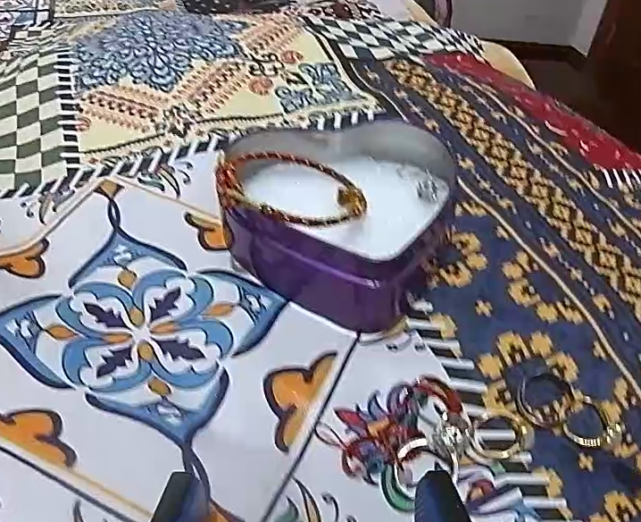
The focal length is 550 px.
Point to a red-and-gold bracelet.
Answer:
(294, 193)

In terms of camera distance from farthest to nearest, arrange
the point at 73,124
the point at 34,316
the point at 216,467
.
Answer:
the point at 73,124
the point at 34,316
the point at 216,467

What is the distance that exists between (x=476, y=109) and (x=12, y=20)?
476mm

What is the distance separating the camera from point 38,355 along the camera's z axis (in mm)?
165

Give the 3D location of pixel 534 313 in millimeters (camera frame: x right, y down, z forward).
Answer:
(86, 19, 209)

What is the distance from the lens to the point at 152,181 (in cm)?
26.1

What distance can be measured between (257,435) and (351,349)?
0.05 m

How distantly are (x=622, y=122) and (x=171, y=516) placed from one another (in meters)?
2.21

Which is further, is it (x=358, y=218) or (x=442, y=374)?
(x=358, y=218)

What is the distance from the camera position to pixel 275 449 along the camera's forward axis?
16.3 centimetres

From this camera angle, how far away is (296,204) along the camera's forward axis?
0.722ft

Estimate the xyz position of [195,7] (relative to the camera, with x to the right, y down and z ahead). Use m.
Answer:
(-0.163, -0.343, 0.667)

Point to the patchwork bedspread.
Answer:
(133,327)

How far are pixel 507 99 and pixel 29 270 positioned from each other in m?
0.30

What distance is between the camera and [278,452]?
16.2cm

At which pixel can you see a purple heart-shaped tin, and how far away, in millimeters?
(338, 260), 187 millimeters

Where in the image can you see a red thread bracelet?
(401,439)

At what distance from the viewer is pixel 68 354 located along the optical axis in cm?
17.3

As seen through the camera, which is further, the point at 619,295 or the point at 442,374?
the point at 619,295

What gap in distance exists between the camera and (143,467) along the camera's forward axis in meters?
0.14

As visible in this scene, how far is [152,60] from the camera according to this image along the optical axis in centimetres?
32.1
